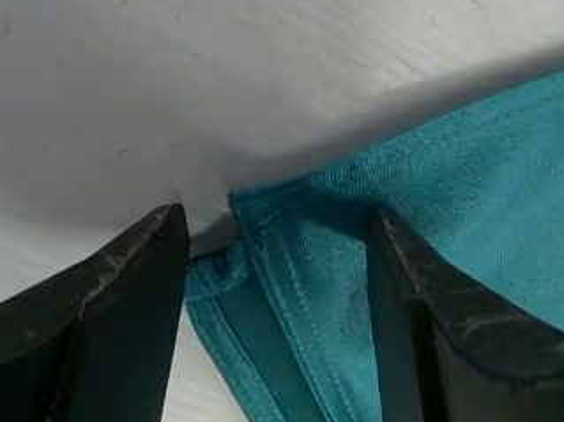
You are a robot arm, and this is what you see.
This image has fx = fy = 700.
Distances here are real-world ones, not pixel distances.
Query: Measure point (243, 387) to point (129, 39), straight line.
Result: about 93 millimeters
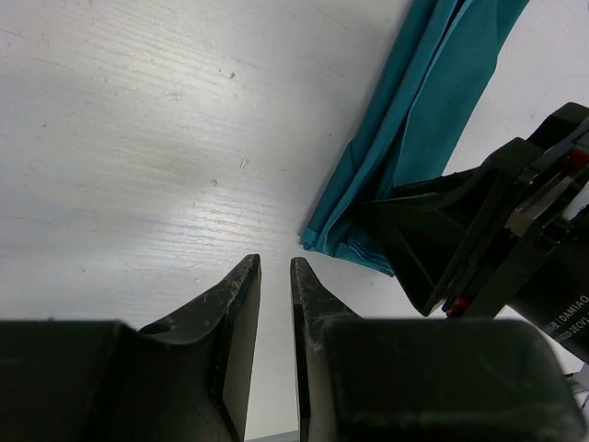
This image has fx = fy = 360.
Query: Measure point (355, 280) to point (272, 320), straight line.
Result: about 70 millimeters
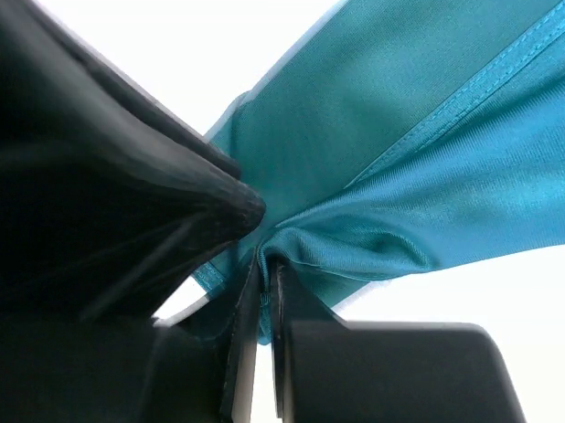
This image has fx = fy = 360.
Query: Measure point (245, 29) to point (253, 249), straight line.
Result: about 91 millimeters
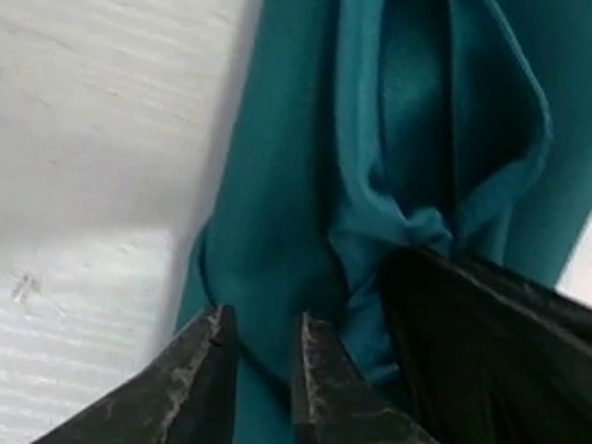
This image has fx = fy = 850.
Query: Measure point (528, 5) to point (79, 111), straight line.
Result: about 83 millimeters
